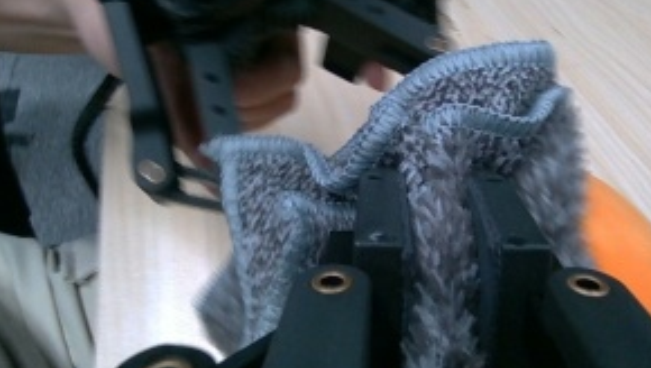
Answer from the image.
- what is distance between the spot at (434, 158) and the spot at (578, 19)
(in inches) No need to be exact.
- 15 in
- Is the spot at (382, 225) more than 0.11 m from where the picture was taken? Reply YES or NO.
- NO
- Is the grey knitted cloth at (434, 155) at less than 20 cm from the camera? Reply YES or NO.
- YES
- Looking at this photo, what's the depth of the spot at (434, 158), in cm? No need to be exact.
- 9 cm
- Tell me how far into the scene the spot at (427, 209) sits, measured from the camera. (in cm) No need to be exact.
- 8 cm
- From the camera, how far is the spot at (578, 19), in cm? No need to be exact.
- 39 cm
